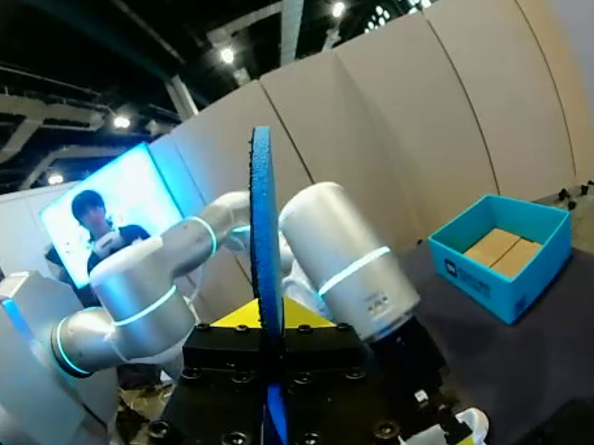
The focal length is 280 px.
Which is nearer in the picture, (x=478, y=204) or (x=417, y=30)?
(x=478, y=204)

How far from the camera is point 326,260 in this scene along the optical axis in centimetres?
29.2

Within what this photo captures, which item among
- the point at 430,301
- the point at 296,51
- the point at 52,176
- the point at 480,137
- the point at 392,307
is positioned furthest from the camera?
the point at 296,51

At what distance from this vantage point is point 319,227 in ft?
0.987

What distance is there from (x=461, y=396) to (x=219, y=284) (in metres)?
2.096

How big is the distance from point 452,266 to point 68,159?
6.190m

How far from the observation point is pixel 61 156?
3773 millimetres

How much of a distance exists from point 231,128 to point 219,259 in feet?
3.453

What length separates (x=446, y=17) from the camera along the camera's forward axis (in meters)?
1.397

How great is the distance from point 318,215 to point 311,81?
1808mm

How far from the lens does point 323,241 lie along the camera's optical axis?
29.6cm

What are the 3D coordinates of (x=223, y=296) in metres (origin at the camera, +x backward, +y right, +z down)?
(-2.222, -0.615, 0.636)

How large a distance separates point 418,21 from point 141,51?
14.271ft

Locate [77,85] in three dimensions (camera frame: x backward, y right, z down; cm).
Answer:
(-311.3, -373.3, -227.9)

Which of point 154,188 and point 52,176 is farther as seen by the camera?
point 52,176

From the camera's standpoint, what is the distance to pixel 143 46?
3.474 meters

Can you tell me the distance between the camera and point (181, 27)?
3.606 meters

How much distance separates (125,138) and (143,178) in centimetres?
465.8

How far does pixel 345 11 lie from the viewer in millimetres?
4278

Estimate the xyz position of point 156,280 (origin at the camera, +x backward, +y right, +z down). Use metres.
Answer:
(-0.360, -0.203, 0.089)

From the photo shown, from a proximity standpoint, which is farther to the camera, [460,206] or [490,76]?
[460,206]

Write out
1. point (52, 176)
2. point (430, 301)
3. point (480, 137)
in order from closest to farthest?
1. point (430, 301)
2. point (480, 137)
3. point (52, 176)

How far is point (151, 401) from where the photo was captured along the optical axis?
1.846 meters
